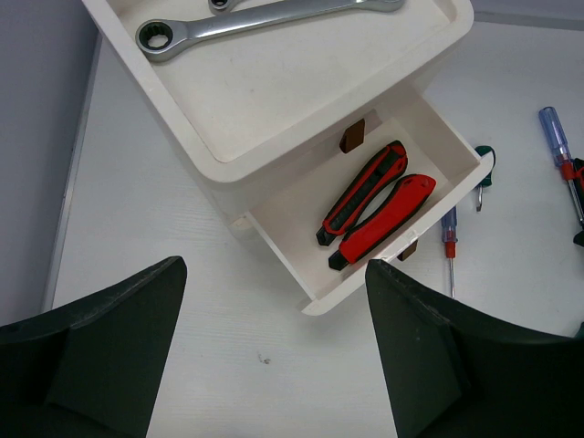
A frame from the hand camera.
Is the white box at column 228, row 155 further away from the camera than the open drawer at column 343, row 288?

No.

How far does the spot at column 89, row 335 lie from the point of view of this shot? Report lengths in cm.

Approximately 8 centimeters.

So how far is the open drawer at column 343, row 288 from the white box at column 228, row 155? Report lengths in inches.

Approximately 7 inches.

